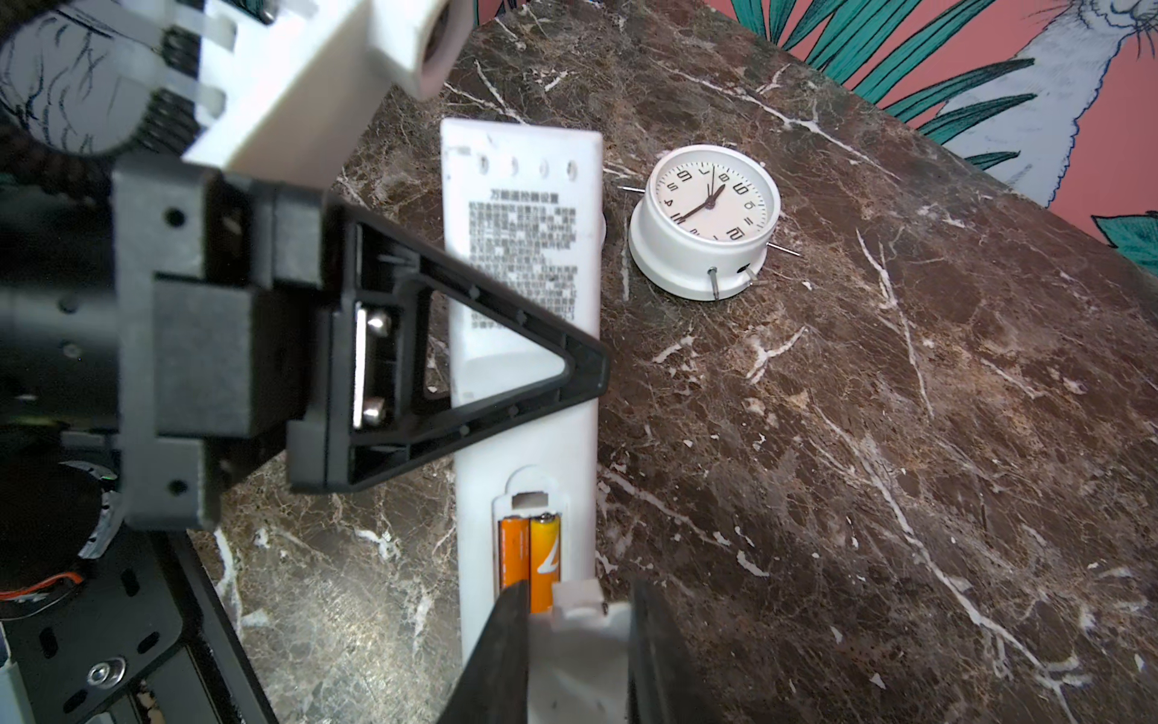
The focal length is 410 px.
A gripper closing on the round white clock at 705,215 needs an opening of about 97 mm.
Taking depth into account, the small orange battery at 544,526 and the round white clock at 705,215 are 265 mm apart.
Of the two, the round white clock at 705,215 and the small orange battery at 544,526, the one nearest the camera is the small orange battery.
